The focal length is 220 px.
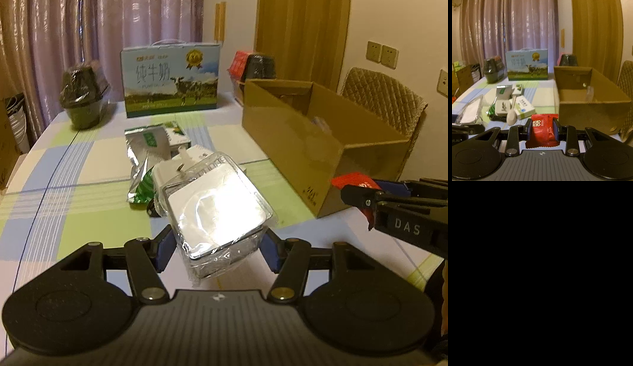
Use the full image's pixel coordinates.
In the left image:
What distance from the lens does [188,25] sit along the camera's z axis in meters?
1.178

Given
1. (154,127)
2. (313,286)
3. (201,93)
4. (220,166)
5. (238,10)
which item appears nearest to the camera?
(220,166)

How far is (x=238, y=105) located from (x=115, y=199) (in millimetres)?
507

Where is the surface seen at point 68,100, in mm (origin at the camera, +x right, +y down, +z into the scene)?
(-396, -208, 438)

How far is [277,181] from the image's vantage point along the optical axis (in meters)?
0.404

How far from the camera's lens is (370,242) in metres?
0.287

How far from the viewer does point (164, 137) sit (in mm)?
403

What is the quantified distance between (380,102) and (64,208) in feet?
3.440

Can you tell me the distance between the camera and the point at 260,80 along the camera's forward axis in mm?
496

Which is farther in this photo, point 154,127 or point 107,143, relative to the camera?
point 107,143

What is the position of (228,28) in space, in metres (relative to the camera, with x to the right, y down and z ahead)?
(0.026, -0.737, 0.880)

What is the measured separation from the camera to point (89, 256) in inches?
3.14

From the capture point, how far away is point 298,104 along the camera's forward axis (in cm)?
56.7

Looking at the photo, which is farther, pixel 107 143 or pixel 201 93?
pixel 201 93

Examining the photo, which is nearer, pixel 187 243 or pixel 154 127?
pixel 187 243

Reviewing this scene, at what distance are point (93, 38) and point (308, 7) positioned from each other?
4.122ft

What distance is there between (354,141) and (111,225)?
1.706 feet

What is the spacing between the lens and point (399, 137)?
0.322m

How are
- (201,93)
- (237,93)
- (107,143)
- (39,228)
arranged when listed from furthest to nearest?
(237,93), (201,93), (107,143), (39,228)

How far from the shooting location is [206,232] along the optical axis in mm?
133

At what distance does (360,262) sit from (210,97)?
623mm

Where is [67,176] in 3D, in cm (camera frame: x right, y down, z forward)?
(-31.6, -1.1, 36.7)

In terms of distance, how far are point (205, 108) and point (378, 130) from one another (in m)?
0.477
